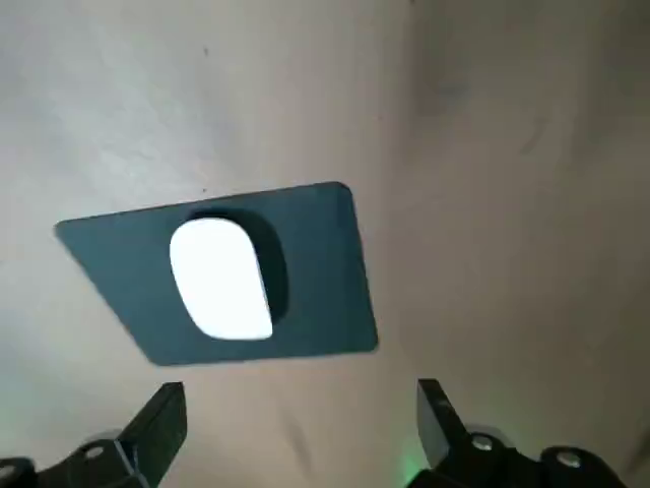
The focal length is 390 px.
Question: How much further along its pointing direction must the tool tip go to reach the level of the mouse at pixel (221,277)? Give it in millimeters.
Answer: 113 mm.

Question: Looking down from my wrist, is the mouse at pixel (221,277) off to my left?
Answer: Yes.

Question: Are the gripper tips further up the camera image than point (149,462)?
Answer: Yes.

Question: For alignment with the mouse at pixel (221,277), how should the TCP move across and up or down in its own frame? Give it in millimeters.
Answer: Left: 62 mm, up: 21 mm.

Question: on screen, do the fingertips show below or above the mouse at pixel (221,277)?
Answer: Below.

